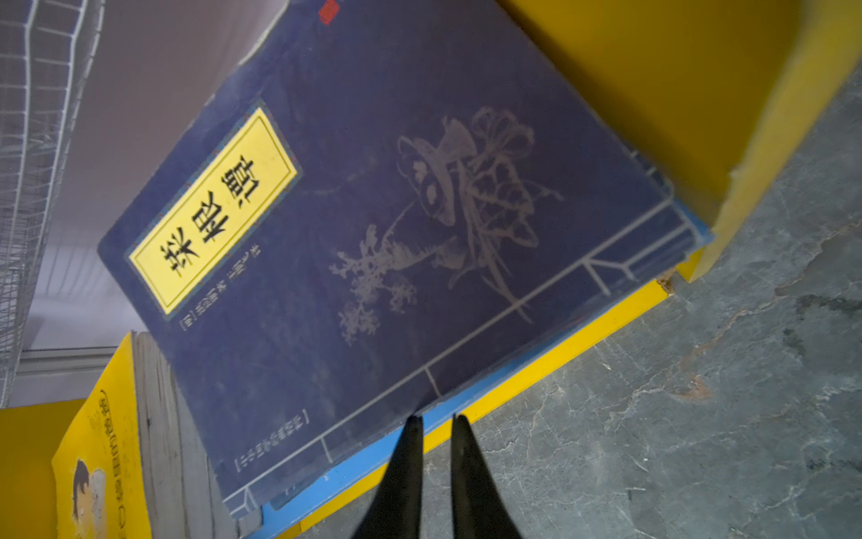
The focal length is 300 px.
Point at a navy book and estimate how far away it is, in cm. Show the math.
Pixel: (396, 212)
Opposite edges: (268, 33), (471, 382)
Size in pixels = √((471 − 268)² + (382 − 33)²) = 404 px
True size ≈ 12.9 cm
Depth = focal length × true size / size in pixels = 300 × 12.9 / 404 = 9.6 cm
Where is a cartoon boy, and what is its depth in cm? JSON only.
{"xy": [88, 485], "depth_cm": 23.9}
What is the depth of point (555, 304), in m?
0.07
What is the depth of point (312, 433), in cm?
10.5
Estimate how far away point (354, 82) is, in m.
0.10
